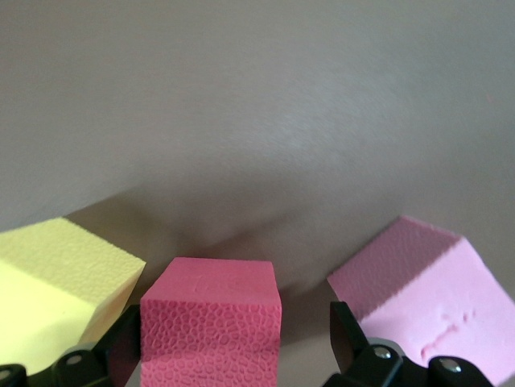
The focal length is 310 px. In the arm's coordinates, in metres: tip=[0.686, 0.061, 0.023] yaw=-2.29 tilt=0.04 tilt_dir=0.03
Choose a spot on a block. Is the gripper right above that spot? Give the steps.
Block: pixel (212, 312)
Where the gripper would land: (238, 308)
Error right in the picture ≈ -0.007 m
Error up in the picture ≈ 0.017 m
Picture right, in the arm's axes = (cos(yaw), sin(yaw)) = (cos(-2.29), sin(-2.29)) = (-0.659, -0.752)
Picture up, in the arm's axes = (-sin(yaw), cos(yaw)) = (0.752, -0.659)
Move = error right * picture right + error up * picture up = -0.007 * (-0.659, -0.752) + 0.017 * (0.752, -0.659) = (0.017, -0.006) m
Target = tip + move = (0.686, 0.061) + (0.017, -0.006) = (0.703, 0.055) m
Distance to move = sqrt(0.017^2 + (-0.006)^2) = 0.018 m
Lined up (within 0.02 m)? 0.018 < 0.02, so yes
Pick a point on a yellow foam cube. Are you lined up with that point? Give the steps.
Yellow foam cube: pixel (67, 281)
Where the gripper would land: (238, 308)
Error right in the picture ≈ -0.075 m
Error up in the picture ≈ 0.023 m
Picture right, in the arm's axes = (cos(yaw), sin(yaw)) = (cos(-2.29), sin(-2.29)) = (-0.659, -0.752)
Picture up, in the arm's axes = (-sin(yaw), cos(yaw)) = (0.752, -0.659)
Move = error right * picture right + error up * picture up = -0.075 * (-0.659, -0.752) + 0.023 * (0.752, -0.659) = (0.067, 0.041) m
Target = tip + move = (0.686, 0.061) + (0.067, 0.041) = (0.753, 0.102) m
Distance to move = sqrt(0.067^2 + 0.041^2) = 0.079 m
Lined up (within 0.02 m)? 0.079 >= 0.02, so no
